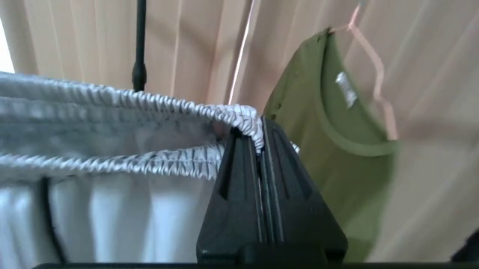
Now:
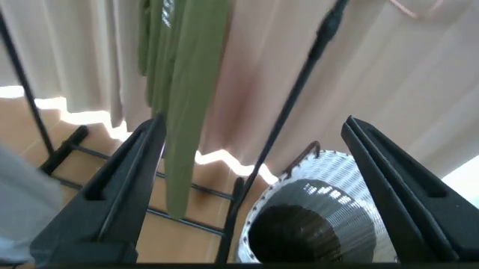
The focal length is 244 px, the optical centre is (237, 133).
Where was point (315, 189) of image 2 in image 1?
out of view
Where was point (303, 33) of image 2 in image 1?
[411, 188]
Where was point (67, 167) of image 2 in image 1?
out of view
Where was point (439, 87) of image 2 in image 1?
out of view
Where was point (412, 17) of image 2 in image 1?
out of view
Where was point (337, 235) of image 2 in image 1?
out of view
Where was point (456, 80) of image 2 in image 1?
out of view
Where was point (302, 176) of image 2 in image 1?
out of view
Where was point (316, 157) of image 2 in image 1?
out of view
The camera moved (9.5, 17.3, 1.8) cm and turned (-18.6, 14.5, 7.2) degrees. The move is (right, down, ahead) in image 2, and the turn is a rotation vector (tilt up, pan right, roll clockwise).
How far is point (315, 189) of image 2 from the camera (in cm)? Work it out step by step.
Same point in image 1: out of view, so can't triangulate
Depth ≈ 83.4 cm
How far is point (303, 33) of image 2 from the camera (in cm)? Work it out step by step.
Same point in image 1: (411, 188)
Lens distortion: small
With the camera's turn undone = (411, 188) rotated by (18.6, -14.5, -7.2) degrees = (330, 90)
Shift in y = 90 - 33 = 57 px
Pixels from centre = 90 - 133 = -43 px
Depth = (focal length · move down - pixels from centre · move ahead) / shift = (244 · 17.3 - (-43) · 1.8) / 57 = (4221.2 - (-77.4)) / 57 = 4298.6 / 57 = 75.4 cm
